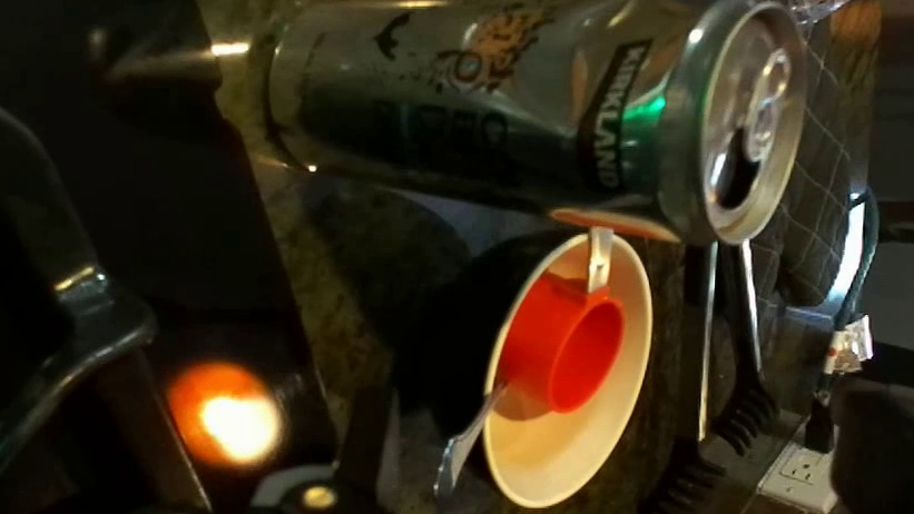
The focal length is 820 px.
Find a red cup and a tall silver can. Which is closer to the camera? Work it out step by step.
Red cup: at (571, 355), depth ≈ 33.6 cm
Tall silver can: at (522, 105), depth ≈ 19.5 cm
Depths: 19.5 < 33.6
Closer to the camera: tall silver can
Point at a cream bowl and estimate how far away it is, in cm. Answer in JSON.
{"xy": [561, 474], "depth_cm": 34.0}
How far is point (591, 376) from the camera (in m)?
0.35
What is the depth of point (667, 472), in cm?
52.6
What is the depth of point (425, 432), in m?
0.36
